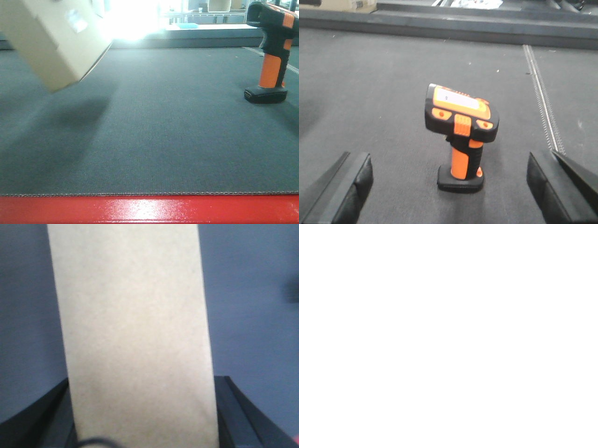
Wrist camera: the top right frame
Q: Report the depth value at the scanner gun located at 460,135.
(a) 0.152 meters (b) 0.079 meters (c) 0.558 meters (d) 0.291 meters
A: d
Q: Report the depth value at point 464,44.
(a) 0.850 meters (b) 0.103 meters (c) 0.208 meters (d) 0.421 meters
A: a
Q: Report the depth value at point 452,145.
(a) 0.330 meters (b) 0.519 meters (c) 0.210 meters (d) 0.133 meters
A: a
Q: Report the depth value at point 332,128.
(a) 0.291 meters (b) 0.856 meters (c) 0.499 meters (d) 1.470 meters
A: c
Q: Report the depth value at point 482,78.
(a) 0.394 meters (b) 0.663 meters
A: b
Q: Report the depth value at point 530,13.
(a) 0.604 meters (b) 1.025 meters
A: b
